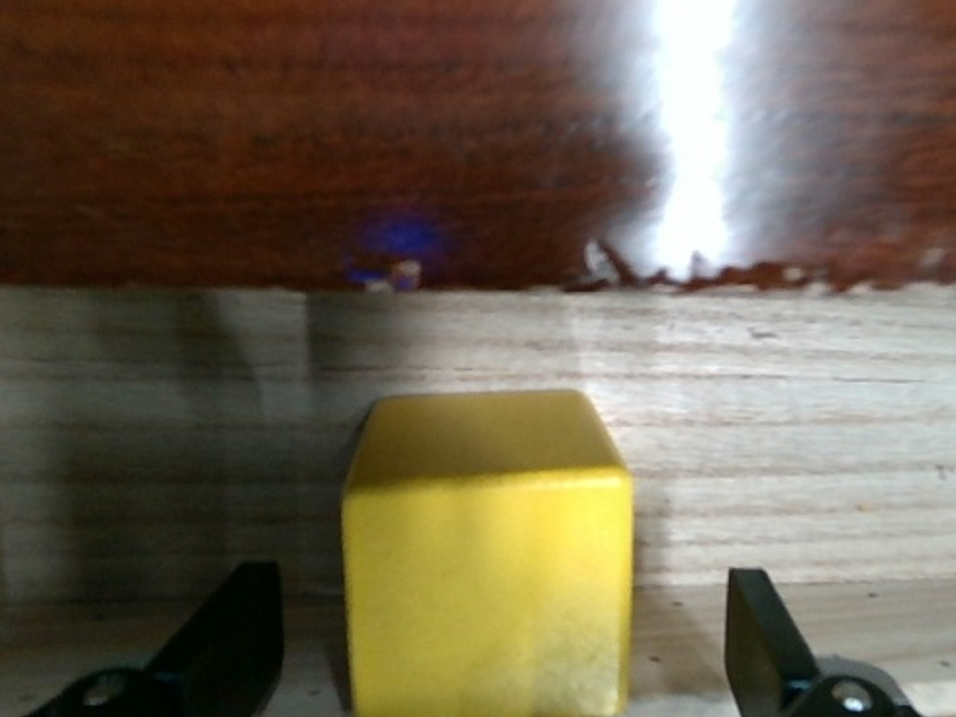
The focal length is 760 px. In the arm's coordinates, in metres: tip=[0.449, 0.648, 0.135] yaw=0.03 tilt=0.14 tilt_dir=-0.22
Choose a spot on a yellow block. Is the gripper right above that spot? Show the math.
Yellow block: pixel (484, 502)
Where the gripper would land: (511, 586)
Offset right in the image: about -0.006 m
Offset up in the image: about 0.033 m
Image right, in the arm's axes = (cos(yaw), sin(yaw)) = (cos(0.03), sin(0.03)) = (1.000, 0.030)
Image up, in the arm's axes = (-sin(yaw), cos(yaw)) = (-0.030, 1.000)
Move = offset right * image right + offset up * image up = -0.006 * (1.000, 0.030) + 0.033 * (-0.030, 1.000) = (-0.007, 0.033) m
Target = tip + move = (0.449, 0.648) + (-0.007, 0.033) = (0.442, 0.681) m
Length of the move = sqrt((-0.007)^2 + 0.033^2) = 0.034 m
Lined up (within 0.02 m)? 0.034 >= 0.02, so no
